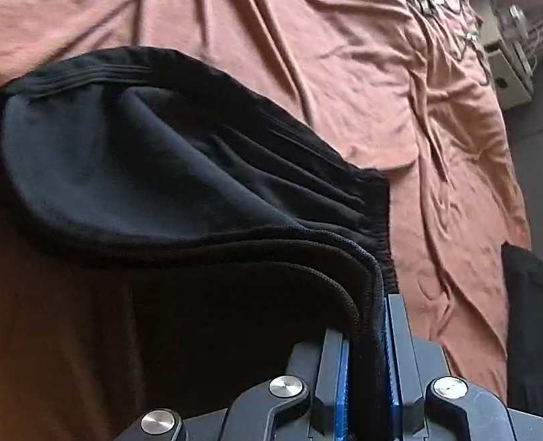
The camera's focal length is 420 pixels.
> Looking at this photo, what's the depth of the spot at (70, 277) (inches)?
8.0 inches.
> How much depth separates the spot at (286, 79) from the spot at (455, 167) (inches)?
About 8.2 inches further away.
> Give me the depth of the spot at (284, 104). In inches, please.
It's 13.8 inches away.
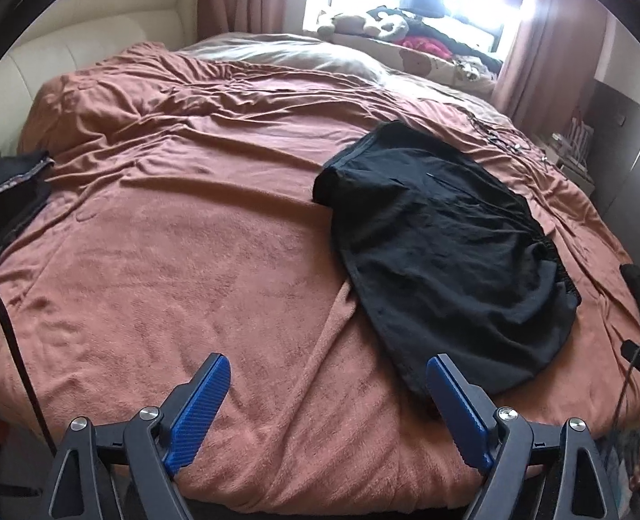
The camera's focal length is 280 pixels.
> Looking at this photo, what's the depth of the spot at (466, 429) (inches)?
2.5 inches.
> How much depth separates the spot at (329, 373) from the spot at (149, 85) (inches)?
About 13.4 inches further away.
> Give me the depth of the spot at (388, 53). In inches, please.
It's 49.2 inches away.
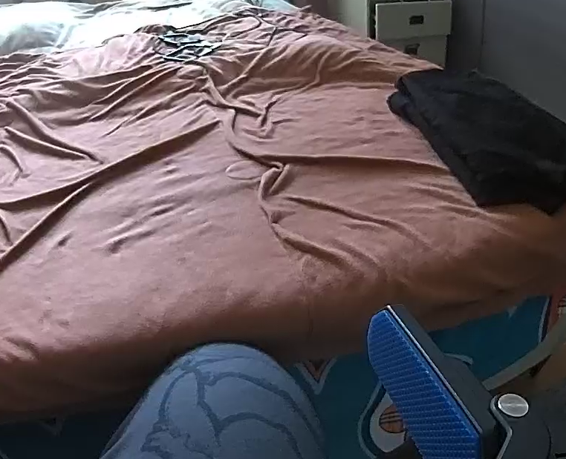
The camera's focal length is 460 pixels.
> Looking at this photo, what's the depth of the spot at (278, 34) (inches)?
36.3 inches.
> Give me the depth of the spot at (500, 10). In inches, please.
It's 65.8 inches away.
